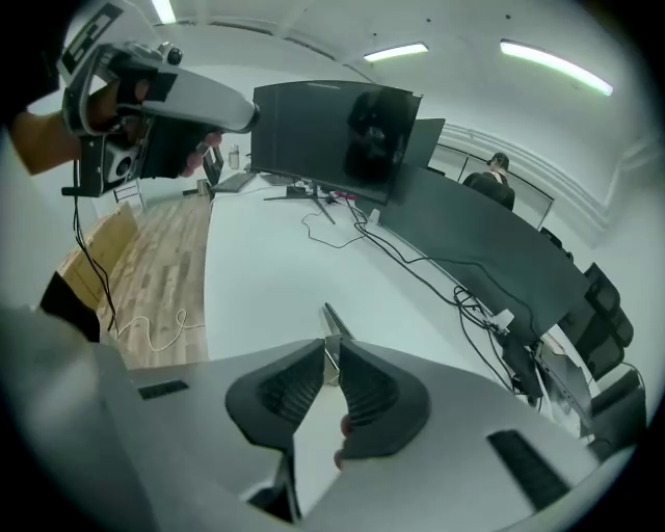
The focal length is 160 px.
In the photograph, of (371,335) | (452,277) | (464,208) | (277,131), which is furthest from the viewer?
(277,131)

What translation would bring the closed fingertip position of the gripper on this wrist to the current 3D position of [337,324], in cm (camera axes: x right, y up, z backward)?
(1.1, -4.6, -14.0)

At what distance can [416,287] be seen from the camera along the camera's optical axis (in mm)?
364

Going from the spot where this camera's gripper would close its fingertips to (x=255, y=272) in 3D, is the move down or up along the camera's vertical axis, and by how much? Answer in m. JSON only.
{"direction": "up", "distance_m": 0.036}

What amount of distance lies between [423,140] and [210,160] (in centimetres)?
127.7

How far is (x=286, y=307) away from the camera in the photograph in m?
0.261

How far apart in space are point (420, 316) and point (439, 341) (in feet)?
0.207

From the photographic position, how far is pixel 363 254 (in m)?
0.431

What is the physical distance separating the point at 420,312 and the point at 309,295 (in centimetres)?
23.6

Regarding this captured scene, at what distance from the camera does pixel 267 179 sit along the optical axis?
0.901 m

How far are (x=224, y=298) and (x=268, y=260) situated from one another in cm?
12.9

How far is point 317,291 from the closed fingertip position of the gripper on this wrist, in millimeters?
196

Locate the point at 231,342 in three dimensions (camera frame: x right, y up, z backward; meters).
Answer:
(-0.151, -0.115, -0.192)

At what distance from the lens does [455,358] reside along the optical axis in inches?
8.92

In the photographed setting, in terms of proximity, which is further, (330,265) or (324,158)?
(324,158)

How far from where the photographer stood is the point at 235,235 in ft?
1.274

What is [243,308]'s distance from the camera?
9.45 inches

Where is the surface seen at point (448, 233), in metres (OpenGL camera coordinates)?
(0.335, 0.092, -0.399)

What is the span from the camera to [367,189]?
494 mm

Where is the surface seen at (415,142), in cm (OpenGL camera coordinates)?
(28.5, 43.1, -43.7)

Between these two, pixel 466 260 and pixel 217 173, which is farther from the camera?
pixel 217 173

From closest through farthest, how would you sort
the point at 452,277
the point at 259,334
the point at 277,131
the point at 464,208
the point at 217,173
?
the point at 259,334 < the point at 464,208 < the point at 452,277 < the point at 277,131 < the point at 217,173

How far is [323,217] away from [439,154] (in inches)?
150.30

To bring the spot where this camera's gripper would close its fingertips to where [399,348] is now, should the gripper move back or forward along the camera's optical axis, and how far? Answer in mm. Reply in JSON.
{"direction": "forward", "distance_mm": 129}

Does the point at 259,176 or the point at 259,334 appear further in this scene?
the point at 259,176

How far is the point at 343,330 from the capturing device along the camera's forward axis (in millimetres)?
238

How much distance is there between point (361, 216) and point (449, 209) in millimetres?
347
